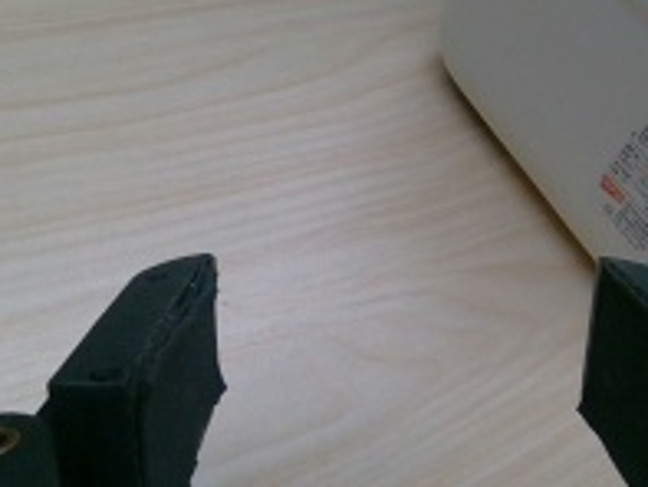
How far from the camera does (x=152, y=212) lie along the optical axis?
0.22 m

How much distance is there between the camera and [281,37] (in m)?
0.28

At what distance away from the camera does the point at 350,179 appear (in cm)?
24.3

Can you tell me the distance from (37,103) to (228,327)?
0.344 ft

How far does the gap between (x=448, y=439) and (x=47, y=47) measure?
7.52 inches

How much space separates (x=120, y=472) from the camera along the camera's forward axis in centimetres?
7.0

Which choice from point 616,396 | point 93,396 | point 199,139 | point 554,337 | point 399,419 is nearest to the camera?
point 93,396

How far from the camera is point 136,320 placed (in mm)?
82

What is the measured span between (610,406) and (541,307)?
0.439 feet

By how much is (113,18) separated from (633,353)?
0.24 metres

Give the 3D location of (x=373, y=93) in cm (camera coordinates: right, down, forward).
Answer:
(1.9, -5.6, 27.2)

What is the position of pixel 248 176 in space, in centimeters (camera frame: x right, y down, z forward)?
(-2.5, -2.2, 23.7)

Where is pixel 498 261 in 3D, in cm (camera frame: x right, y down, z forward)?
(5.7, 0.6, 23.3)

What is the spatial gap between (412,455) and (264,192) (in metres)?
0.10

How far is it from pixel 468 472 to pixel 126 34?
0.20m

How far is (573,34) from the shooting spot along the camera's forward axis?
205 mm

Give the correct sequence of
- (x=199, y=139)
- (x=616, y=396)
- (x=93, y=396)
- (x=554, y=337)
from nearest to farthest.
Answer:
(x=93, y=396)
(x=616, y=396)
(x=554, y=337)
(x=199, y=139)

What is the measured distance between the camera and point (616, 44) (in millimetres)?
192

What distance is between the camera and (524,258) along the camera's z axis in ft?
0.77

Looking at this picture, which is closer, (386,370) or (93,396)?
(93,396)

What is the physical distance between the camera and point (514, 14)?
22.6 cm

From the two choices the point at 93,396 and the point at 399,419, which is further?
the point at 399,419

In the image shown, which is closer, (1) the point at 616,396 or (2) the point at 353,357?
(1) the point at 616,396
